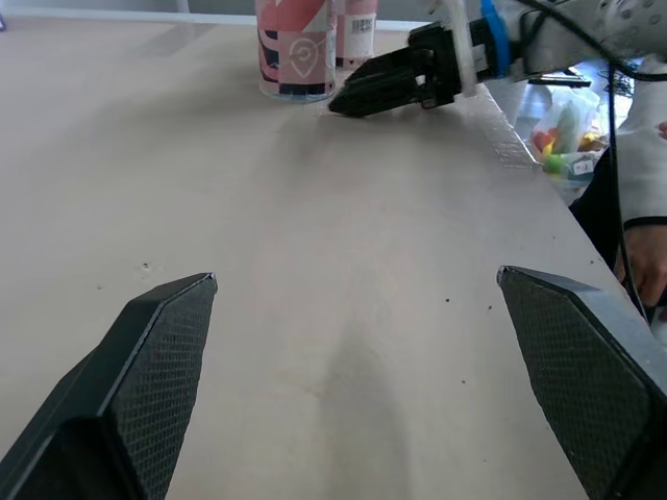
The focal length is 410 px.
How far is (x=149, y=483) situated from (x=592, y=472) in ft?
0.24

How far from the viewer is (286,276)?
19.4 centimetres

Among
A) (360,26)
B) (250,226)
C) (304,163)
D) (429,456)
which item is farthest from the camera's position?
(360,26)

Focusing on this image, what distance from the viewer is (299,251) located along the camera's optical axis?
209 mm

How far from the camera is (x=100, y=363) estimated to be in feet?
0.20

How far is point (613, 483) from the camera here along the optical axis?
6.3 cm

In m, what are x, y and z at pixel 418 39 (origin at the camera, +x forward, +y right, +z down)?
(0.321, 0.066, -0.167)

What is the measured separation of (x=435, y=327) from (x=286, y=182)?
0.14 meters

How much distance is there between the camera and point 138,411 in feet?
0.20

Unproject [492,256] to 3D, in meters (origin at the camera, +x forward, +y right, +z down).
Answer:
(0.214, 0.083, 0.003)

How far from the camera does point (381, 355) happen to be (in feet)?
0.53

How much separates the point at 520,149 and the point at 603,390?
11.22 inches

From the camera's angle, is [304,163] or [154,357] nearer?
[154,357]

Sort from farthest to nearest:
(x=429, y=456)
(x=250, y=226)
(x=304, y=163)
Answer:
(x=304, y=163) > (x=250, y=226) > (x=429, y=456)

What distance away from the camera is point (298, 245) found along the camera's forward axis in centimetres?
21.4

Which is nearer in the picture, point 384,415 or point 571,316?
point 571,316

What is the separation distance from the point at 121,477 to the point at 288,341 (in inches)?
4.11

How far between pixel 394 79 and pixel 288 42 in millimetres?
96

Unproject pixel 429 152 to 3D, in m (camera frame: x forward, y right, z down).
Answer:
(0.306, 0.071, -0.073)

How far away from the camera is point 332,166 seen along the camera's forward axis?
283 millimetres

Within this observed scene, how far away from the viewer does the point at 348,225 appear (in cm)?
23.0

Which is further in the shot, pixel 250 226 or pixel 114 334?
pixel 250 226
